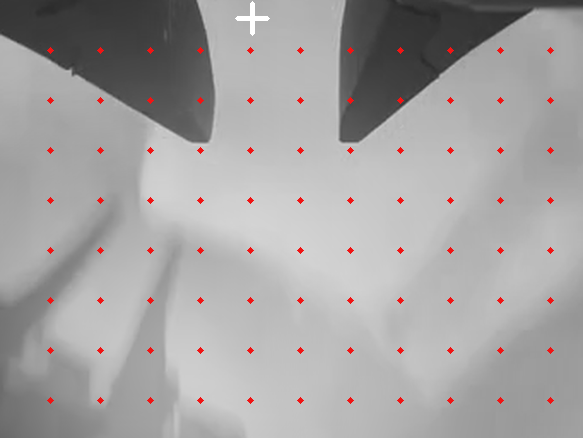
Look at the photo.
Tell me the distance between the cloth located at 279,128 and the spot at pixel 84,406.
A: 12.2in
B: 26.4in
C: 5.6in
C
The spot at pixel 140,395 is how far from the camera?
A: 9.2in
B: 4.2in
A
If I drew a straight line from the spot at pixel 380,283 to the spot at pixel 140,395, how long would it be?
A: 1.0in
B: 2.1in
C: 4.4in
C
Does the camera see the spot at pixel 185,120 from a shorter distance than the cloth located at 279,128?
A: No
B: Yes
B
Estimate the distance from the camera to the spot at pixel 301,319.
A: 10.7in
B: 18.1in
A
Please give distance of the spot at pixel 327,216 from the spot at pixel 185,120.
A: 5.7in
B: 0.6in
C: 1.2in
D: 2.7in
A
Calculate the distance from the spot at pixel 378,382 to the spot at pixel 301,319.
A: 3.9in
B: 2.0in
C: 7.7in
B
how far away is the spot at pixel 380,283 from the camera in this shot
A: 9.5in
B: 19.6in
A
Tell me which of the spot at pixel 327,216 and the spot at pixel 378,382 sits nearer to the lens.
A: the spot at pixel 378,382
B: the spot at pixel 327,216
B
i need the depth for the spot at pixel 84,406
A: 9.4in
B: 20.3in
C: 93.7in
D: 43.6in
A
